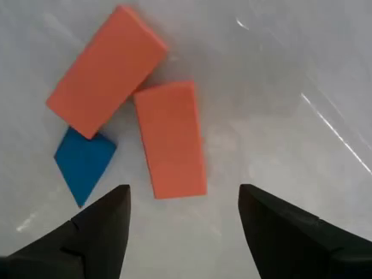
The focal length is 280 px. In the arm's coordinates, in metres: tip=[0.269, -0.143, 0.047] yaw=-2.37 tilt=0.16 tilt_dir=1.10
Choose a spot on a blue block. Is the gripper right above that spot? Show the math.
Blue block: at (85, 163)
Spot straight below the gripper: (197, 156)
Offset right in the picture ≈ -0.059 m
Offset up in the picture ≈ -0.005 m
Picture right, in the arm's axes = (cos(yaw), sin(yaw)) = (cos(-2.37), sin(-2.37)) = (-0.717, -0.697)
Picture up, in the arm's axes = (-sin(yaw), cos(yaw)) = (0.697, -0.717)
Move = offset right × picture right + offset up × picture up = -0.059 × (-0.717, -0.697) + (-0.005) × (0.697, -0.717) = (0.039, 0.045) m
Target = tip + move = (0.269, -0.143) + (0.039, 0.045) = (0.308, -0.098) m
Distance to move = √(0.039² + 0.045²) = 0.060 m
Lined up (within 0.02 m)? 0.060 ≥ 0.02, so no
